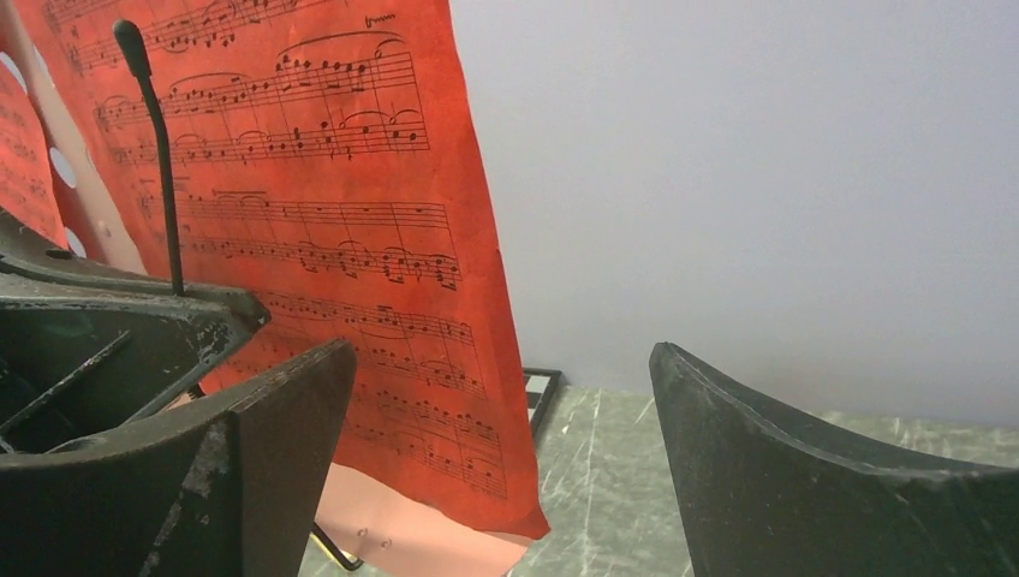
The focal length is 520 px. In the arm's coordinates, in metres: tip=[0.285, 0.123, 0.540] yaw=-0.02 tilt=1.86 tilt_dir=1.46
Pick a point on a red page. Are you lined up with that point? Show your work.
Red page: at (334, 207)
Where the gripper would land if it went straight down: (518, 399)
Gap right in the image ≈ -0.042 m
Gap up in the image ≈ 0.034 m
Image right, in the arm's axes = (cos(yaw), sin(yaw)) = (cos(-0.02), sin(-0.02)) = (1.000, -0.020)
Image up, in the arm's axes = (-sin(yaw), cos(yaw)) = (0.020, 1.000)
Move = gap right × image right + gap up × image up = -0.042 × (1.000, -0.020) + 0.034 × (0.020, 1.000) = (-0.041, 0.035) m
Goal = tip + move = (0.285, 0.123) + (-0.041, 0.035) = (0.244, 0.158) m
Length of the move = √((-0.041)² + 0.035²) = 0.054 m
Lined up (within 0.02 m)? 0.054 ≥ 0.02, so no
